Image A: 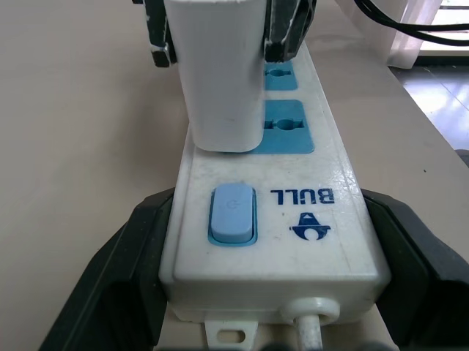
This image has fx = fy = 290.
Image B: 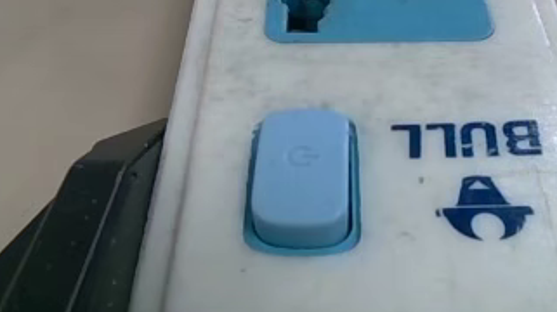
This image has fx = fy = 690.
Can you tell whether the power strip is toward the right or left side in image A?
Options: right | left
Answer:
right
